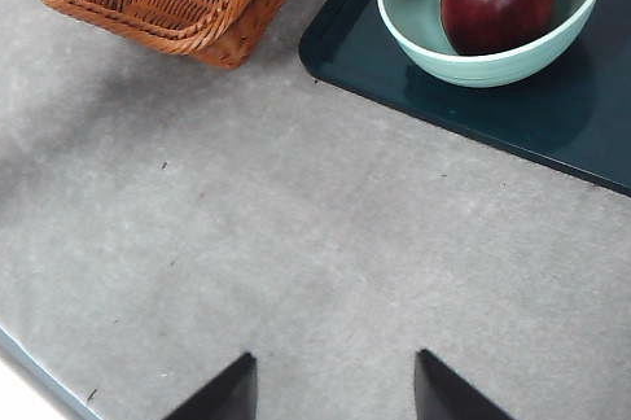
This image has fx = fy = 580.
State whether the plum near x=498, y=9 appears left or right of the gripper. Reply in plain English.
Aligning the TCP with the plum near x=498, y=9 requires a shift to the right.
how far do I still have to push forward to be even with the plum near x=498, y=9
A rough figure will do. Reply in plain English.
Measured along the approach axis, the fingertips are short of the plum near x=498, y=9 by 23 centimetres.
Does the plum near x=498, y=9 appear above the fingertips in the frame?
Yes.
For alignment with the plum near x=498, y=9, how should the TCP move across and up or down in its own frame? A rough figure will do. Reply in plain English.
To line the gripper up with the plum near x=498, y=9 in its own frame, it should move 9 centimetres to the right and 7 centimetres up.
